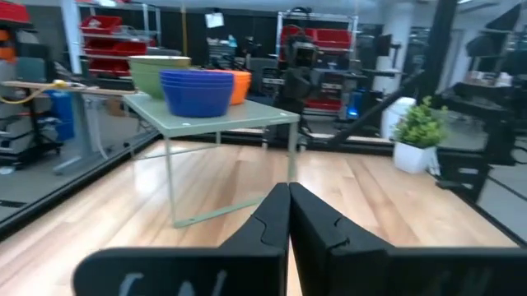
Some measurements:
> To centre the white pot at (412, 157) in the next shot, should the wrist yaw left or right?
right
> If the potted plant were pushed sideways toward the image's nearest edge, would it go right or left?
right
> Which direction, right or left, would you tug the potted plant to get it farther from the middle of the image?
right
